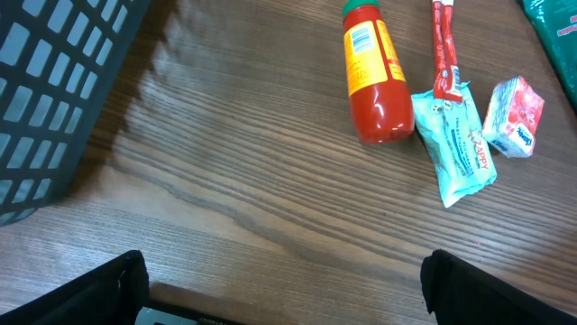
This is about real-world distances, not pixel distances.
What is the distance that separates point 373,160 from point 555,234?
0.23m

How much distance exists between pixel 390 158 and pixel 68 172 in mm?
353

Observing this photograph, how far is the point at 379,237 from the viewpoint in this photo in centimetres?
33.0

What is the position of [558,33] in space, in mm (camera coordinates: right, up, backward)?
(315, 151, -339)

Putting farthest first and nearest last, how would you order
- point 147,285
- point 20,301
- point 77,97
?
1. point 20,301
2. point 77,97
3. point 147,285

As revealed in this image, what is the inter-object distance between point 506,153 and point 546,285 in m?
0.16

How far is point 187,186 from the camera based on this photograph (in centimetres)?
32.9

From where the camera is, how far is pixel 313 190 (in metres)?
0.33

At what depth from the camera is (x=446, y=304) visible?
87mm

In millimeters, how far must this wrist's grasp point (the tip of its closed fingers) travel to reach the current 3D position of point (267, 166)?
240

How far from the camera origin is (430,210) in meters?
0.33

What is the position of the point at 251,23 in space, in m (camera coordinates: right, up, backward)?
(-0.044, 0.165, -0.345)

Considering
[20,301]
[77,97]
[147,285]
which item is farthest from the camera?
[20,301]

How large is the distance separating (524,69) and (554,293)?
263 mm

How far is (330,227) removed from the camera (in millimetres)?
329

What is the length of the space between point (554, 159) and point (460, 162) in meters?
0.14

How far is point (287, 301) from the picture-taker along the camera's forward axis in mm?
323

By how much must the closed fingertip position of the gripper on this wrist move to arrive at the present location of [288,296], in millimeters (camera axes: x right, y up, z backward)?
(1, -114, -228)

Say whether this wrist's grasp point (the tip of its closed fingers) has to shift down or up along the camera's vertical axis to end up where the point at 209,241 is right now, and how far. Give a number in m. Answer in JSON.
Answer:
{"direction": "down", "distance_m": 0.053}

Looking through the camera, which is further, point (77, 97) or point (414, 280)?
point (414, 280)

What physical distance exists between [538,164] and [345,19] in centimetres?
28.2

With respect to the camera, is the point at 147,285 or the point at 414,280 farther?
the point at 414,280

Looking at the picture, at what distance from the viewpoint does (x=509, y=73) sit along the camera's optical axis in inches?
13.73

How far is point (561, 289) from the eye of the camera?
1.084 feet

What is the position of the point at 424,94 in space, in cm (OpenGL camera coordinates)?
(14.7, 7.5, -31.6)

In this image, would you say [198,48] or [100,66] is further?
[198,48]

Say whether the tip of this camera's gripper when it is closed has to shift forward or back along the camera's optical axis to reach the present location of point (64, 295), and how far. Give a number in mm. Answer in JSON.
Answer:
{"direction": "back", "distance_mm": 31}
